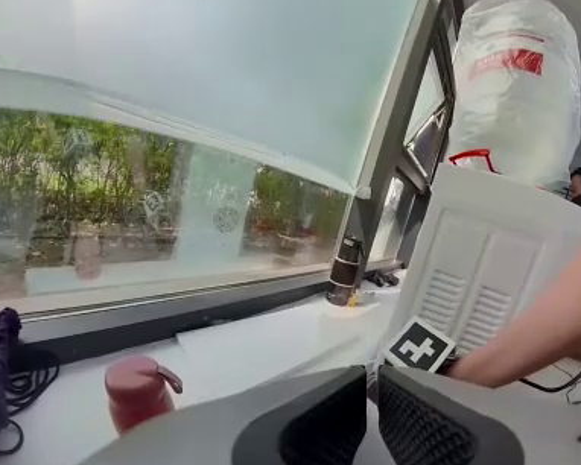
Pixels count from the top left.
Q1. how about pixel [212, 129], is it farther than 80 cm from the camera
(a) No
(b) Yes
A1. (a) No

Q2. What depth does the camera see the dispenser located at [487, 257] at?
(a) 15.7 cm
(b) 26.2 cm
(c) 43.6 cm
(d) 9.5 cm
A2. (b) 26.2 cm

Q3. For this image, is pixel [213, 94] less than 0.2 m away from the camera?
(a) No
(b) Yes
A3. (a) No

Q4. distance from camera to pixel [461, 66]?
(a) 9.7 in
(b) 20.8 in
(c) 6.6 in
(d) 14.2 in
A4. (d) 14.2 in

